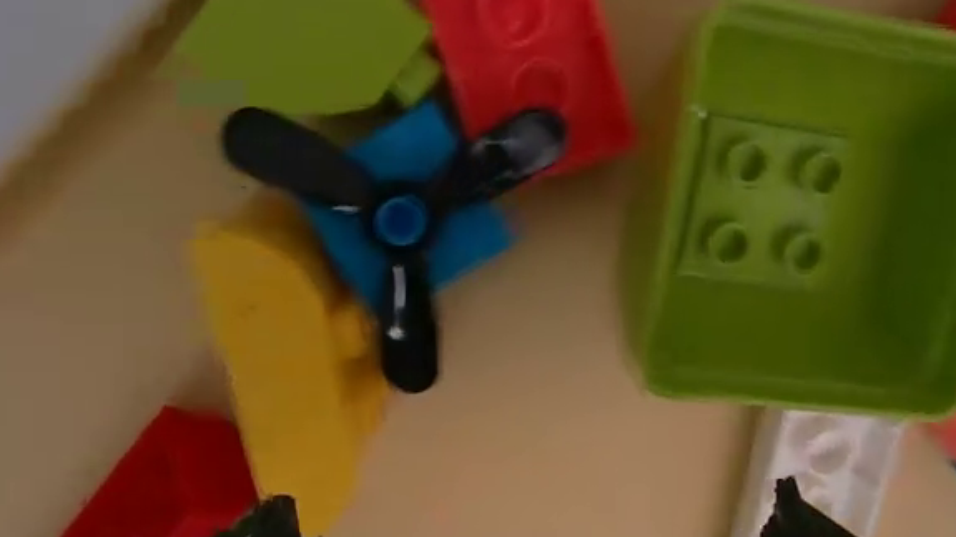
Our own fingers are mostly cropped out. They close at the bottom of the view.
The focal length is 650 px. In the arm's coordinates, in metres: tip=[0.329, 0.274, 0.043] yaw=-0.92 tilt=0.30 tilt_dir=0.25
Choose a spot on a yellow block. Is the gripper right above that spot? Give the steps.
Yellow block: at (291, 335)
Where the gripper would land: (495, 390)
Gap right in the image ≈ -0.040 m
Gap up in the image ≈ 0.023 m
Image right, in the arm's axes = (cos(yaw), sin(yaw)) = (cos(-0.92), sin(-0.92)) = (0.606, -0.796)
Image up, in the arm's axes = (-sin(yaw), cos(yaw)) = (0.796, 0.606)
Move = gap right * image right + gap up * image up = -0.040 * (0.606, -0.796) + 0.023 * (0.796, 0.606) = (-0.006, 0.046) m
Goal = tip + move = (0.329, 0.274) + (-0.006, 0.046) = (0.323, 0.320) m
Length of the move = sqrt((-0.006)^2 + 0.046^2) = 0.046 m
Lined up (within 0.02 m)? 0.046 >= 0.02, so no
